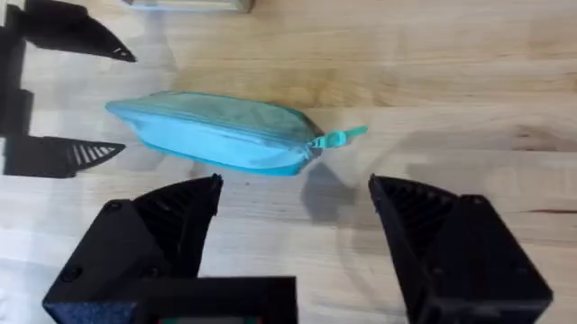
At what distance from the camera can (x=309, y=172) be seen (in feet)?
1.27

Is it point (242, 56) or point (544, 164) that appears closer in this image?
point (544, 164)

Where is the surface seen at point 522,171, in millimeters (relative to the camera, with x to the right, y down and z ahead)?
(231, 14, 330)

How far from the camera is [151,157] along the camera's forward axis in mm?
446

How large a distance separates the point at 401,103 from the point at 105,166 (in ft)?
1.33

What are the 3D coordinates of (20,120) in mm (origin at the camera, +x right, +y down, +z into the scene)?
(-271, -37, 328)

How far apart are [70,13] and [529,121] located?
476 millimetres

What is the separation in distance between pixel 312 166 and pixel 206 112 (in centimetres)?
13.4

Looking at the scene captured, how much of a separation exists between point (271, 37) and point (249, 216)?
22.3cm

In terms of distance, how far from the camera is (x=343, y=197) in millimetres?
376

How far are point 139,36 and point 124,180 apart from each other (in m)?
0.20

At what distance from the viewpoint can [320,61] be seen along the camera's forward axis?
0.39m

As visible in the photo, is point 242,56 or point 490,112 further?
point 242,56

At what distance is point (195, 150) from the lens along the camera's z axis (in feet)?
1.15

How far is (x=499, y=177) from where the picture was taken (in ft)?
1.10

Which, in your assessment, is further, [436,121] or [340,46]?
[340,46]

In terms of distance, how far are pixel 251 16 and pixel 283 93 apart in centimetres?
10.9

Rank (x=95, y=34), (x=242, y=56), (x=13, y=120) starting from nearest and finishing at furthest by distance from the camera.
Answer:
(x=13, y=120), (x=95, y=34), (x=242, y=56)

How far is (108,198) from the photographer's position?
1.512ft

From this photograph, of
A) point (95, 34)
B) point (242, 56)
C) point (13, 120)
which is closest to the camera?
point (13, 120)

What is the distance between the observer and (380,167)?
367mm

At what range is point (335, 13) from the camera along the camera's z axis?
0.39m

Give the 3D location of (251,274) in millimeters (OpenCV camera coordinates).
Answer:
(-49, 143, 400)
